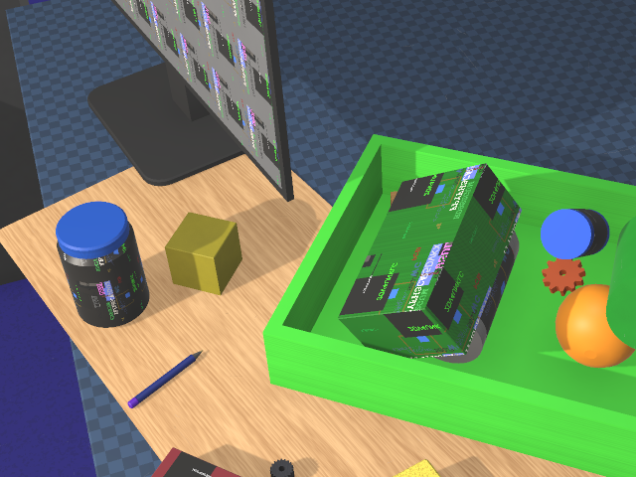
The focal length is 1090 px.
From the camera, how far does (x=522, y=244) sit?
114.9 cm

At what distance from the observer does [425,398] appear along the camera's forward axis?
96.5 cm

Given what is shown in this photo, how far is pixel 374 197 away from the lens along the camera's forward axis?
1.193 meters

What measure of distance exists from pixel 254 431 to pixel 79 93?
59.8cm

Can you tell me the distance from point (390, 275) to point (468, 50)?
1.812ft

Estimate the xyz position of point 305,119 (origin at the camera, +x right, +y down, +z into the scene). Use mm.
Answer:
(-15, -146, 1336)

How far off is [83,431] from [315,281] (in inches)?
43.70

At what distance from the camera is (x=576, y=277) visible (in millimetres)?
1026

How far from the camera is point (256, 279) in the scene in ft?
3.748

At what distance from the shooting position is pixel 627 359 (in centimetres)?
103.1

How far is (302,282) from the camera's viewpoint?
1031 mm

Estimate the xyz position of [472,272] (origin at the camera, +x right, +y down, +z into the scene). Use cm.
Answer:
(13.6, 3.0, 95.2)

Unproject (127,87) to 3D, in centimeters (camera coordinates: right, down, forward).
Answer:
(-24.2, -19.2, 138.7)

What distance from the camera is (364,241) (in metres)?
1.168

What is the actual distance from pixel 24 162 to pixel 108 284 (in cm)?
114.9

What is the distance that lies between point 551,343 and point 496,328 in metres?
0.055

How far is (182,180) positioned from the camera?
49.82 inches

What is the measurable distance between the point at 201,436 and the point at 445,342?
24.8cm

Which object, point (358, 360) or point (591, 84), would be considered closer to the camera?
point (358, 360)
